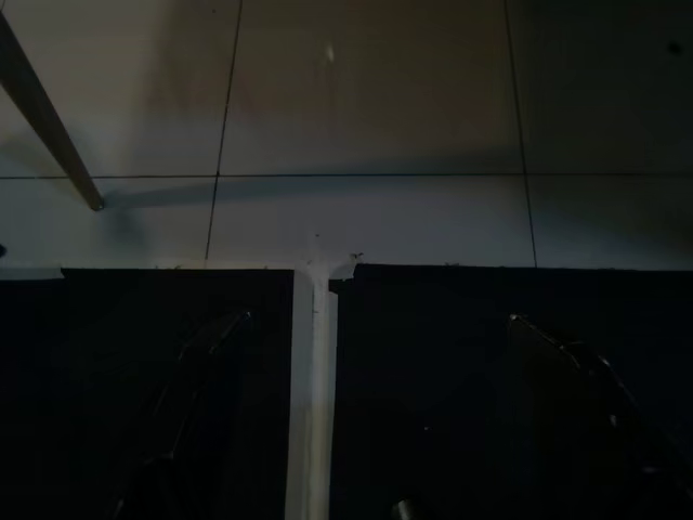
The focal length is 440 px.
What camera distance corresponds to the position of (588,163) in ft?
2.910

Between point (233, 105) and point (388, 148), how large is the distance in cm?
35.6

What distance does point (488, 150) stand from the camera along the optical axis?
0.902 m

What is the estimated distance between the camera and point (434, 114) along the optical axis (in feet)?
3.058

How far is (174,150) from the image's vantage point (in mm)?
934

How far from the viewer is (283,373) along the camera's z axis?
766 mm

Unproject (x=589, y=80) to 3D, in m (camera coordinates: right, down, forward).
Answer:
(0.513, -0.382, 0.941)

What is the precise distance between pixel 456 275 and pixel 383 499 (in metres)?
0.397

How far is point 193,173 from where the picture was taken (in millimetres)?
913

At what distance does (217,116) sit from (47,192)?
38.6cm

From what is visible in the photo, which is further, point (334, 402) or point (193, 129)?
point (193, 129)

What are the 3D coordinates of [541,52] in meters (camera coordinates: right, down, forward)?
(0.423, -0.456, 0.970)

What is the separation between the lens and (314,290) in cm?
81.5

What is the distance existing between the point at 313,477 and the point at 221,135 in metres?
0.691

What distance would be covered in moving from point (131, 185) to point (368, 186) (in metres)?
0.491

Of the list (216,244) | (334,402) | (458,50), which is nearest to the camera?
(334,402)

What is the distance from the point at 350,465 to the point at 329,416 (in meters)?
0.082

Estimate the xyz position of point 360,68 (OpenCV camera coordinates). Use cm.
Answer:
(2.1, -42.2, 97.9)

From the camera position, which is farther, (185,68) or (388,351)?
(185,68)

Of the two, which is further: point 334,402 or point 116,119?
point 116,119

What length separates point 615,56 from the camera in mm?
955

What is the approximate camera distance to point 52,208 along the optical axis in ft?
2.960

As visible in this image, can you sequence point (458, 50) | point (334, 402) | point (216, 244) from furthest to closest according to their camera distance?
point (458, 50)
point (216, 244)
point (334, 402)
